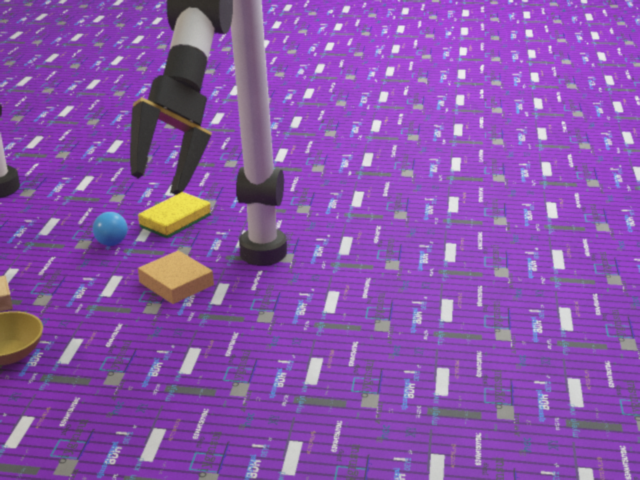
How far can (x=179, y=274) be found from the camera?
1.48 metres

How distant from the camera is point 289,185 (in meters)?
1.81

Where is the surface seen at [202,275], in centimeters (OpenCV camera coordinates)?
(-18.0, 5.4, 148.1)

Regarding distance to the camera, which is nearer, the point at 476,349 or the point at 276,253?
the point at 476,349

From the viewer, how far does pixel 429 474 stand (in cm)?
113.5

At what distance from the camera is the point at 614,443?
1.18 m

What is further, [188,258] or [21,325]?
[188,258]

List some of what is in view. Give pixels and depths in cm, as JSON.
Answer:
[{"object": "sponge", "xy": [174, 215], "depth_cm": 165.5}]

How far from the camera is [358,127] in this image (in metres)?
2.05

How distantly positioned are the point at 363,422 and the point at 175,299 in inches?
15.37

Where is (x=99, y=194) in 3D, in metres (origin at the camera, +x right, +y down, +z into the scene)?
(-0.408, -0.084, 1.787)

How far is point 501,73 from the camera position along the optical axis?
2.33 meters

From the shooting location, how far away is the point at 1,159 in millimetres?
1767

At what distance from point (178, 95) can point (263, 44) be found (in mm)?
326

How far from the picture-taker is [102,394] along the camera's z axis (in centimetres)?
127.3

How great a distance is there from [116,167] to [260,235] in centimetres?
48.0

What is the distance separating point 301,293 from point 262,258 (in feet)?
0.34
